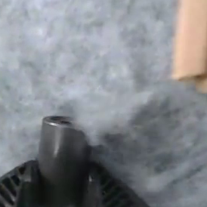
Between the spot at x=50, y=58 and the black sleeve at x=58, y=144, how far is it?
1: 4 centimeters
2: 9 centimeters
1
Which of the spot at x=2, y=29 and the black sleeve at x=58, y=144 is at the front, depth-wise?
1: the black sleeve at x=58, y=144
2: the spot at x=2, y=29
1
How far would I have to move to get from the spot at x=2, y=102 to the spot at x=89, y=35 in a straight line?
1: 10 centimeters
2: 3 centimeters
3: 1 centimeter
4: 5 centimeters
4
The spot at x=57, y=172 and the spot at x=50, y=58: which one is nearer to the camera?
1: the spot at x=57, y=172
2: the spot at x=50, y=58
1
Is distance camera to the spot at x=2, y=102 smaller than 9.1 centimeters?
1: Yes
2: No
2
